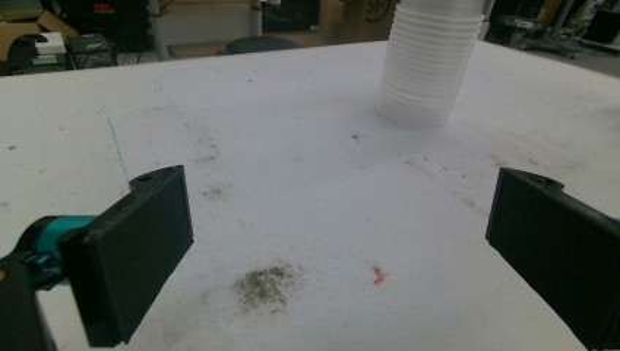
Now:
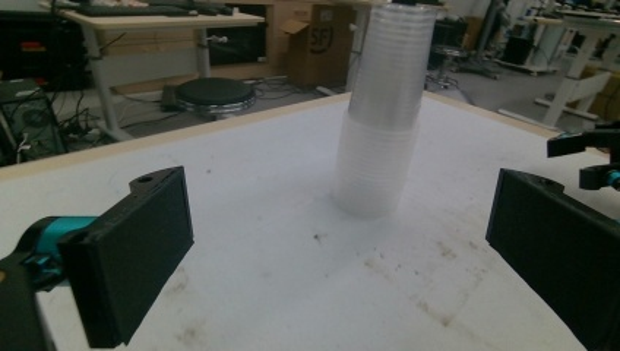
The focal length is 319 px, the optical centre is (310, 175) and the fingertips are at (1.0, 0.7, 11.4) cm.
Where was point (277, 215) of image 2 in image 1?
[315, 117]
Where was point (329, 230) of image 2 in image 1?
[370, 133]
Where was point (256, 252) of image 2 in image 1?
[291, 141]
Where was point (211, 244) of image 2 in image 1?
[246, 132]
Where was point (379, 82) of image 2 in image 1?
out of view
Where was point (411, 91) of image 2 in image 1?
out of view
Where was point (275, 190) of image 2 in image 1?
[315, 99]
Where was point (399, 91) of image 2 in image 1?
out of view
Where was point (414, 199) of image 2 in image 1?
[467, 120]
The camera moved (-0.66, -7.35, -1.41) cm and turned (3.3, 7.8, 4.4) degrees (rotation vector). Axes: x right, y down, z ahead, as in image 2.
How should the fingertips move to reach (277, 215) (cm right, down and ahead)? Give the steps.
In image 1: (315, 117)
Lens distortion: small
With the camera's turn undone = (315, 117) rotated by (-3.3, -7.8, -4.4) degrees = (268, 137)
Shift in y = 137 - 215 = -78 px
Pixels from centre = 137 - 175 = -38 px
Depth = (focal length * move down - pixels from centre * move ahead) / shift = (319 * (-7.35) - (-38) * (-1.41)) / (-78) = (-2344.65 - 53.58) / (-78) = -2398.23 / (-78) = 30.7 cm
Right of the camera = (x - centre x) * depth / focal length = (277 - 310) * 30.7 / 319 = -3.2 cm
Down from the camera = (y - centre y) * depth / focal length = (215 - 175) * 30.7 / 319 = 3.8 cm
Offset = (right, down, depth) - fingertips = (-3.2, 3.8, 30.7) - (1.0, 0.7, 11.4) = (-4.2, 3.1, 19.3) cm
Is that point where the fingertips would close? no
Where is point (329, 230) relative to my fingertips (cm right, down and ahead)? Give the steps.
In image 1: (370, 133)
Lens distortion: small
With the camera's turn undone = (370, 133) rotated by (-3.3, -7.8, -4.4) degrees = (323, 149)
Shift in y = 149 - 230 = -81 px
Pixels from centre = 149 - 175 = -26 px
Depth = (focal length * move down - pixels from centre * move ahead) / shift = (319 * (-7.35) - (-26) * (-1.41)) / (-81) = (-2344.65 - 36.66) / (-81) = -2381.31 / (-81) = 29.4 cm
Right of the camera = (x - centre x) * depth / focal length = (329 - 310) * 29.4 / 319 = 1.8 cm
Down from the camera = (y - centre y) * depth / focal length = (230 - 175) * 29.4 / 319 = 5.1 cm
Offset = (right, down, depth) - fingertips = (1.8, 5.1, 29.4) - (1.0, 0.7, 11.4) = (0.8, 4.4, 18.0) cm
Is that point where the fingertips would close? no
